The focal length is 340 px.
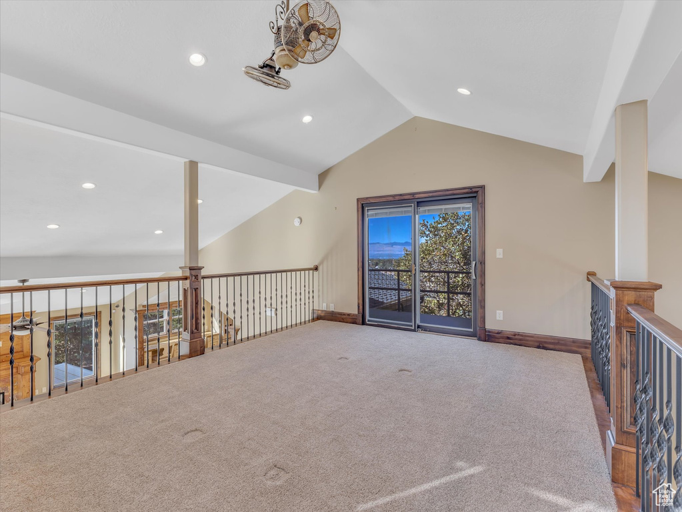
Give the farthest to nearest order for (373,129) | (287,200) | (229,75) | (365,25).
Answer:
(287,200) → (373,129) → (229,75) → (365,25)

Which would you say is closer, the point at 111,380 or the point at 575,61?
the point at 575,61

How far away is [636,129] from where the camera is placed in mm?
1854

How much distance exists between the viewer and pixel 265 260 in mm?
6531

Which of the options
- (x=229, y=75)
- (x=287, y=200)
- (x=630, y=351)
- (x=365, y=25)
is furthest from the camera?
(x=287, y=200)

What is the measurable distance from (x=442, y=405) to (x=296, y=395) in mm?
1146

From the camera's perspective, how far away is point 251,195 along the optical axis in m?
5.76

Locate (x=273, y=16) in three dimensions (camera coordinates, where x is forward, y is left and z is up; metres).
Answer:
(2.67, 0.53, 1.90)

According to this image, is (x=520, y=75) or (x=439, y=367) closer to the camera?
(x=520, y=75)

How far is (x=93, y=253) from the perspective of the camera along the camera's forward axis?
623 cm

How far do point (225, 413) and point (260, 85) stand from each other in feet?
9.75

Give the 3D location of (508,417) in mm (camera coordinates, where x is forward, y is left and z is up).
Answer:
(2379, -1180, -1135)

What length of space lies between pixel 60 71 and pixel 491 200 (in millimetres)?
4491

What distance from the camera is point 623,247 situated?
6.16ft

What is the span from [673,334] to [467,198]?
3534mm

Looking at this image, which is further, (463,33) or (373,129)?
(373,129)

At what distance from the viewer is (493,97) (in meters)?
3.06

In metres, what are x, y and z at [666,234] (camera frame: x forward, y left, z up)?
(3.44, -3.32, 0.22)

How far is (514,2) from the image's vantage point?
1.83 meters

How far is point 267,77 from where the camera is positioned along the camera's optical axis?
7.88 feet

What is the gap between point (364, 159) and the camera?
529 centimetres

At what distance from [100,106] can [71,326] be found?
7.96 metres

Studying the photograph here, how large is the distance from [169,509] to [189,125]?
3.51 meters
